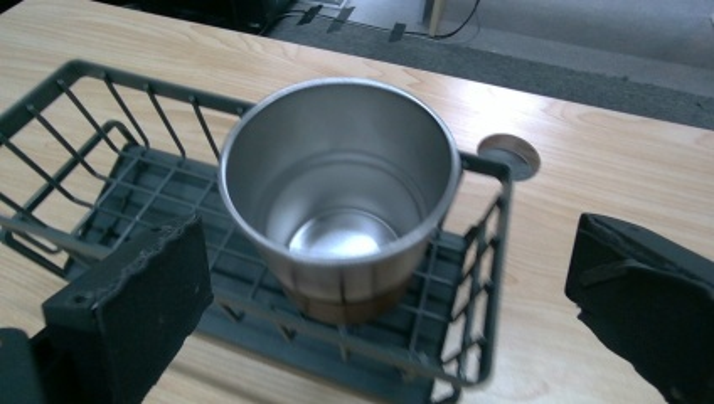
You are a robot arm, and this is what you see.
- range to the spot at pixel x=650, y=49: 54.3 in
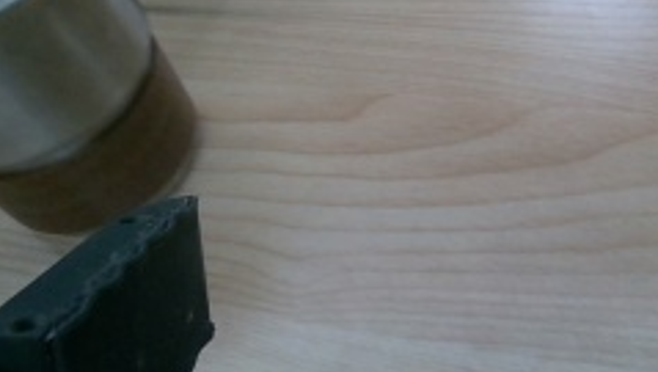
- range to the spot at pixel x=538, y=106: 7.7 in
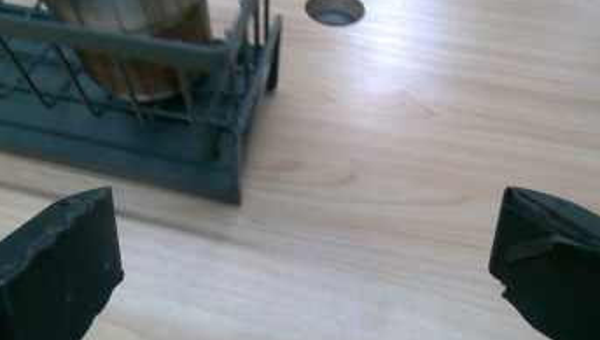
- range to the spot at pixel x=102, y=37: 5.2 in
